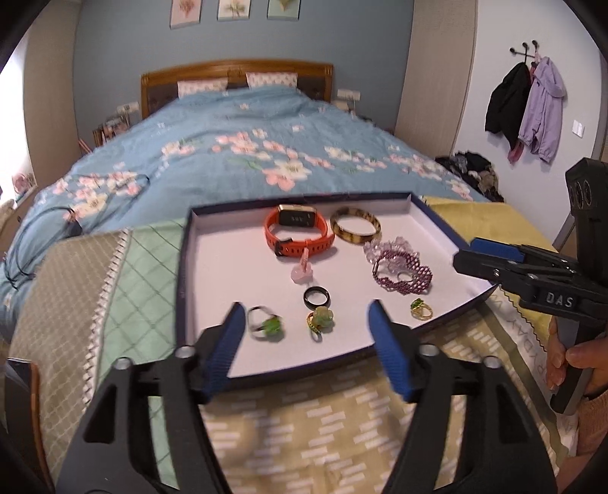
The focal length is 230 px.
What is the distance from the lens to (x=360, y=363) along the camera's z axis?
15.3cm

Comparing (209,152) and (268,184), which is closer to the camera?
(268,184)

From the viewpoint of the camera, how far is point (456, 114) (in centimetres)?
149.3

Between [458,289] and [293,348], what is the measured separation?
188mm

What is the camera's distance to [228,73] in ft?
5.107

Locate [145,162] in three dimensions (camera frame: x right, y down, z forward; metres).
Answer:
(-0.570, -0.293, 0.647)

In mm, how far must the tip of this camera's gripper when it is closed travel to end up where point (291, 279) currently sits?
80

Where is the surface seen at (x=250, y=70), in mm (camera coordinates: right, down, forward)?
(-494, -1529, 1599)

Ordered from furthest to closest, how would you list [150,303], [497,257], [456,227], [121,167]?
[121,167], [456,227], [150,303], [497,257]

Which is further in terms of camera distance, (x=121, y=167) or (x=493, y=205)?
(x=121, y=167)

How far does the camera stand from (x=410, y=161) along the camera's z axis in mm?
839

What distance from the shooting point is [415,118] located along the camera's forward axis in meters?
2.003

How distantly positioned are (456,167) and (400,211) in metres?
1.534

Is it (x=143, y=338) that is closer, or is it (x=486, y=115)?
(x=143, y=338)

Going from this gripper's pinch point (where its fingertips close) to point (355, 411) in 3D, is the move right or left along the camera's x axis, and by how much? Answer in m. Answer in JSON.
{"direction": "right", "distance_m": 0.032}

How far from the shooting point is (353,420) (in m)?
0.119

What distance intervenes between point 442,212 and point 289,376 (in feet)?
1.116

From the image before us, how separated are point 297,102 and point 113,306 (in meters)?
1.750

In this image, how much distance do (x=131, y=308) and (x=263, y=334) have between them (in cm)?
12.4

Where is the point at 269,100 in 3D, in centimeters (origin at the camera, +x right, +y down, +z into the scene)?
(-27.5, -106.4, 148.3)

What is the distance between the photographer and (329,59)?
1.732 meters

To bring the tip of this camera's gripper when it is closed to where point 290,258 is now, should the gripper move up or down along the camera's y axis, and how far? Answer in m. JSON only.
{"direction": "up", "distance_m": 0.021}

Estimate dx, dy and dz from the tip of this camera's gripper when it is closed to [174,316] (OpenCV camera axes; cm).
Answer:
(-8.6, 1.2, 0.0)

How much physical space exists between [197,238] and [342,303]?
0.167 metres

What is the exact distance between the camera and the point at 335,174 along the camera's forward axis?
574 mm

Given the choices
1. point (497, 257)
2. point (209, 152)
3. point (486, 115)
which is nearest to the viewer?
point (497, 257)

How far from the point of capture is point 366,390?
0.137 metres
